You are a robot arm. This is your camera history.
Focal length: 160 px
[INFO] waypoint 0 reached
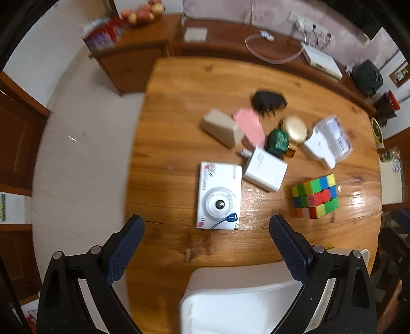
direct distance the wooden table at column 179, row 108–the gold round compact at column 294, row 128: 0.202 m
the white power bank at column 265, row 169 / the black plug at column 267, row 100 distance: 0.123 m
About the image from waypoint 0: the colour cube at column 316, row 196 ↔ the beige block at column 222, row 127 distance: 0.165 m
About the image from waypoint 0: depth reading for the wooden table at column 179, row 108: 0.251 m
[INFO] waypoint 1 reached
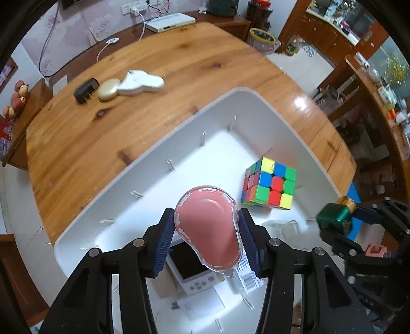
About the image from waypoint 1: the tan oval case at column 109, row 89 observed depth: 0.222 m
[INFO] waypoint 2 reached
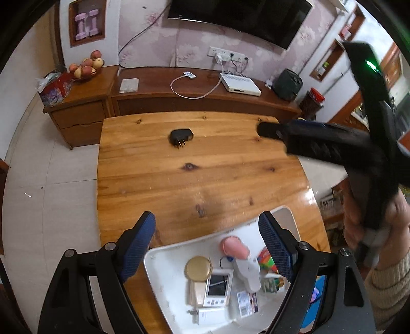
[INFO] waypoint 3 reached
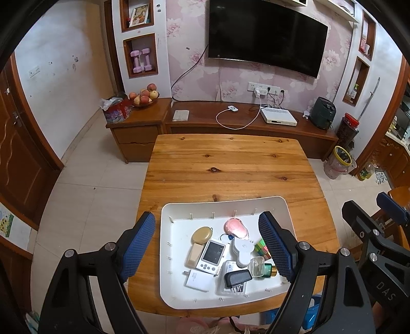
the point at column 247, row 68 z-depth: 1.132 m
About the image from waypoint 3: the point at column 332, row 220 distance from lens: 0.397 m
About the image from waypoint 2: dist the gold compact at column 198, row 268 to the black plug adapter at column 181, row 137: 0.302 m
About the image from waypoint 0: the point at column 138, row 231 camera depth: 0.099 m
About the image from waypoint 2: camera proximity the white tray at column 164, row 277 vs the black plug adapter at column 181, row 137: the white tray
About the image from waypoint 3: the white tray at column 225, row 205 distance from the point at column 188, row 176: 0.183 m
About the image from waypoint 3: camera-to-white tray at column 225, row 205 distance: 0.370 m
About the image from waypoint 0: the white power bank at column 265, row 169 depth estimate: 0.210 m
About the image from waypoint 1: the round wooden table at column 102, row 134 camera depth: 0.218 m
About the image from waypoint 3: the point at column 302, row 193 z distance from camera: 0.469 m
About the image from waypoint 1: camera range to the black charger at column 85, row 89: 0.213 m
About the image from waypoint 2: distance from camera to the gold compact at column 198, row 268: 0.255 m
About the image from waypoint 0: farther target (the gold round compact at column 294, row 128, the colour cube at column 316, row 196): the gold round compact
